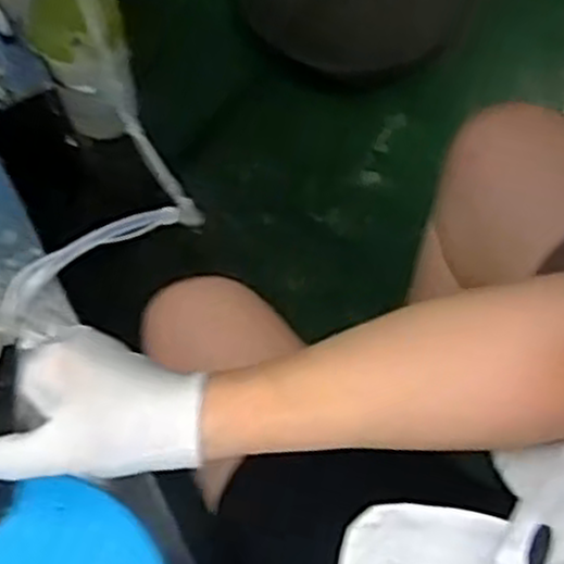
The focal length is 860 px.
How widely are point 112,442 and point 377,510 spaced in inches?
5.72

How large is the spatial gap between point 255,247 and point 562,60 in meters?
0.646

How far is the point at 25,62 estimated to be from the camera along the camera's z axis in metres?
0.805

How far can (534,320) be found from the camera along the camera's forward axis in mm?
407

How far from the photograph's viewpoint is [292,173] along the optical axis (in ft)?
4.871

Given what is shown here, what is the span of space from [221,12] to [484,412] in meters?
1.252

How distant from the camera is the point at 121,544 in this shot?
0.457m

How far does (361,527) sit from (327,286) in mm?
967

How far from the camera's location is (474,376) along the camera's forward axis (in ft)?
1.368

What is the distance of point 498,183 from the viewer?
68.7 cm

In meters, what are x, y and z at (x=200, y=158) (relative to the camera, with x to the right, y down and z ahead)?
(-0.135, -0.200, 1.447)

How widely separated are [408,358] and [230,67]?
46.09 inches

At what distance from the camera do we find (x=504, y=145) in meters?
0.685

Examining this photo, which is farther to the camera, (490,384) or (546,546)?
(490,384)

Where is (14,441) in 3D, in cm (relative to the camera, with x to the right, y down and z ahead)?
(-14.2, 8.5, 44.5)

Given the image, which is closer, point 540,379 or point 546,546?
point 546,546

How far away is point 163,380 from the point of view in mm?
456

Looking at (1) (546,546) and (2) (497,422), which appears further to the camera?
(2) (497,422)

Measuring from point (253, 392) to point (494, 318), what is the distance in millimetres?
125

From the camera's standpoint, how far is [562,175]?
0.663 meters

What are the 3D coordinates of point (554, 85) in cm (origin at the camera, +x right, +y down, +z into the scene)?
(47.7, -33.8, 157.2)
